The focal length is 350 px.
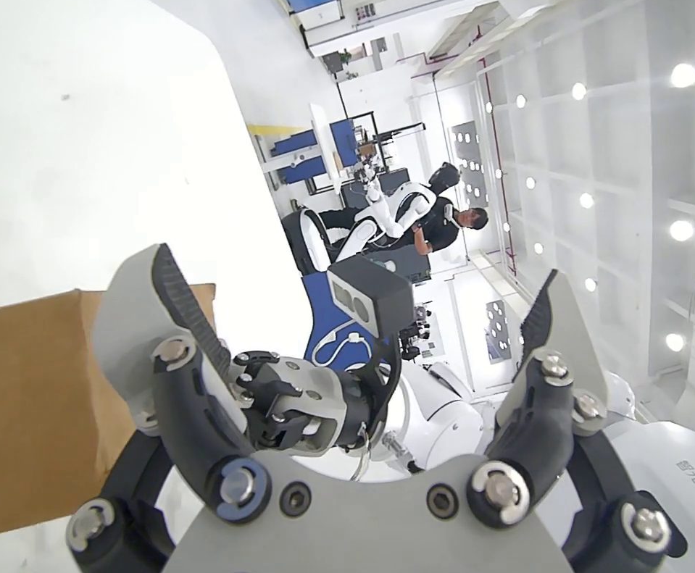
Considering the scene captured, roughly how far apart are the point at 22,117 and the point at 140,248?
0.130 m

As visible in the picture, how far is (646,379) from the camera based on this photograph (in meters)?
4.578

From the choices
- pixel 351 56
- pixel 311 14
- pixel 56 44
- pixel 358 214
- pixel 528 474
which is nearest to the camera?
pixel 528 474

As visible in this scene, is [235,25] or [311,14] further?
[311,14]

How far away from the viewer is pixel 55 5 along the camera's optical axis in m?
0.269

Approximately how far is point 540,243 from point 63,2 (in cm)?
709.2

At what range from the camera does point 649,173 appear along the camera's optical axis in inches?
143.46

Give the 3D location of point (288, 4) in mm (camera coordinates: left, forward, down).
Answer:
(894, 4774, -4191)

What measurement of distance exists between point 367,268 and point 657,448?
1.376 feet

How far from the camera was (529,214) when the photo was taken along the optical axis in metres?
6.184

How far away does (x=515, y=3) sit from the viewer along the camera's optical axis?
4183 millimetres

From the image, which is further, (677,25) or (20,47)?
(677,25)

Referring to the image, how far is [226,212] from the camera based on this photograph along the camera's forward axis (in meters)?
0.510

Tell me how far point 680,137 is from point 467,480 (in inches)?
201.28

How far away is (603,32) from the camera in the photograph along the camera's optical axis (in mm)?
3580

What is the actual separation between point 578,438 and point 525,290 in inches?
299.27

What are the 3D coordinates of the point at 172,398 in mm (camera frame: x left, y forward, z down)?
(37, 75, 23)

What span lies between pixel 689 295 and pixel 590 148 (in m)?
2.294

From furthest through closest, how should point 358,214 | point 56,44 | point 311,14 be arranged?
point 311,14 → point 358,214 → point 56,44

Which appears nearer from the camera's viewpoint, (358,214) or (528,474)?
(528,474)

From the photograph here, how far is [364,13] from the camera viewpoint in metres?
4.902

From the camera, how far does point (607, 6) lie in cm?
340.2

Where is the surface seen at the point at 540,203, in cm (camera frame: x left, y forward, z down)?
(-341.8, 580.8, -145.1)
